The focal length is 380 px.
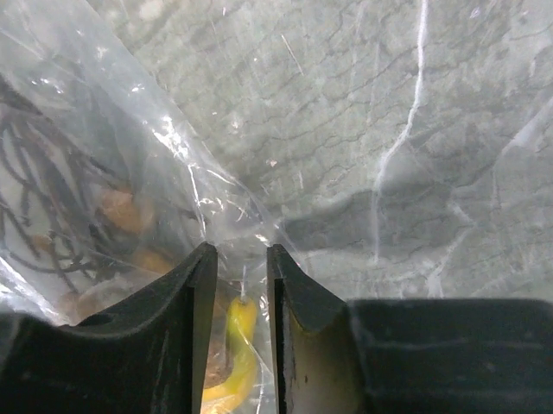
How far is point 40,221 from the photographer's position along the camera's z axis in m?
0.192

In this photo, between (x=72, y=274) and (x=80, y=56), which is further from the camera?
(x=72, y=274)

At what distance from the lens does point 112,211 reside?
0.576 ft

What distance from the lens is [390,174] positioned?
0.411ft

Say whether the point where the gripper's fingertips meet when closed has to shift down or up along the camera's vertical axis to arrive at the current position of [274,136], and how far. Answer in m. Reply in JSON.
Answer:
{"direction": "up", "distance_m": 0.042}

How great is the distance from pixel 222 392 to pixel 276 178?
116 millimetres

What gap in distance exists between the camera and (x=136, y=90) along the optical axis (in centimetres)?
13.6

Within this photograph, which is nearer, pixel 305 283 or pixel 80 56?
pixel 305 283

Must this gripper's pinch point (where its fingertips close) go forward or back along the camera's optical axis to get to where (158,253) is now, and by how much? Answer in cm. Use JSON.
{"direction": "forward", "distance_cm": 2.9}

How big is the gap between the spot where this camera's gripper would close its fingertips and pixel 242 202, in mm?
20

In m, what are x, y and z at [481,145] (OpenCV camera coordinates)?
(0.060, -0.018, 0.113)

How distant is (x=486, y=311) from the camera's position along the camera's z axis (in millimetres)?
35

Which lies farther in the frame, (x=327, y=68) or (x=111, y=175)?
(x=111, y=175)

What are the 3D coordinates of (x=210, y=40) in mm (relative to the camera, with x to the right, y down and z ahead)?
(-21, -53, 118)

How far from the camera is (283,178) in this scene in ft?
0.451

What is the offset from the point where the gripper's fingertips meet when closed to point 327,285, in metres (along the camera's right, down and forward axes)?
(0.036, 0.015, 0.011)

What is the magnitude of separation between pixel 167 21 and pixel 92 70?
1.56 inches

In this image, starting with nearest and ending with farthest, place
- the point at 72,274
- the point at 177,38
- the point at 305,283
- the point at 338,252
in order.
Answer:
the point at 305,283
the point at 177,38
the point at 338,252
the point at 72,274

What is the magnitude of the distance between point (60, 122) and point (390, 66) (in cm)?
13.7

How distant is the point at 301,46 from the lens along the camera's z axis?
0.365ft

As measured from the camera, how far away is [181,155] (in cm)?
14.7

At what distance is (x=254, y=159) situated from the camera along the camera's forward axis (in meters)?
0.136

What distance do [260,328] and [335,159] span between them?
94mm

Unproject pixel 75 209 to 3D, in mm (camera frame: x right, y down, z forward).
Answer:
(-101, 1, 181)

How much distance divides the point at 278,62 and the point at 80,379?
3.94 inches

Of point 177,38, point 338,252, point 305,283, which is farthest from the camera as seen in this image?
point 338,252

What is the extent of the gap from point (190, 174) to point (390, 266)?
0.086 m
